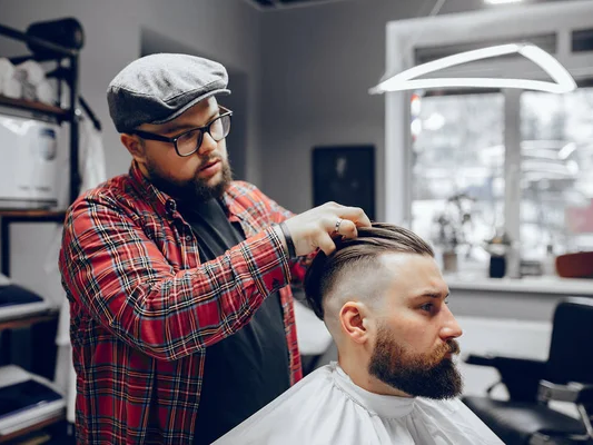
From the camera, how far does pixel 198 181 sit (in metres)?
1.14

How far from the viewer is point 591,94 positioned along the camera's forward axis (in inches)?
162

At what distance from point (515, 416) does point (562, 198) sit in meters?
2.58

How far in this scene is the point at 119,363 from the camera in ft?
3.56

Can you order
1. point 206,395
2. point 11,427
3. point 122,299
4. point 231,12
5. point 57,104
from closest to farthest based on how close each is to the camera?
point 122,299 < point 206,395 < point 11,427 < point 57,104 < point 231,12

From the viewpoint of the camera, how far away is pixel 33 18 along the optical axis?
2.62m

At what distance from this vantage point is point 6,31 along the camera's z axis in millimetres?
2070

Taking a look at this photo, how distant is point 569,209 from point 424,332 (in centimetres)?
362

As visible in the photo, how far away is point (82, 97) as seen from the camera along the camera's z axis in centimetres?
283

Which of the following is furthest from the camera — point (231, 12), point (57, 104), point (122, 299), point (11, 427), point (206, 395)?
point (231, 12)

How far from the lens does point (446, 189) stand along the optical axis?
4377mm

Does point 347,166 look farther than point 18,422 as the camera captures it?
Yes

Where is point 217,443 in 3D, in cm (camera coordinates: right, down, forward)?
(-16, 45, 111)

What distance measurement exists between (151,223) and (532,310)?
3.29 meters

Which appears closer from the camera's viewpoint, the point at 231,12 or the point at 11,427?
the point at 11,427

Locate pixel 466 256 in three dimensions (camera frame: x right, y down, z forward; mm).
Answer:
(1327, 265, 4271)

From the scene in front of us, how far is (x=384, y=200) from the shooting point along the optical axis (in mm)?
4205

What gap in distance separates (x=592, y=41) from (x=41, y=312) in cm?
412

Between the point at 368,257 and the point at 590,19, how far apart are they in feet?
12.5

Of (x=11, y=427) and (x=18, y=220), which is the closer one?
(x=11, y=427)

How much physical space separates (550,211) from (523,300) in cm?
86

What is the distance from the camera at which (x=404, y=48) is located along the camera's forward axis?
4405 millimetres

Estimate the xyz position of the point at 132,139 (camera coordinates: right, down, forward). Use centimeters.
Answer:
(-35, -18, 115)
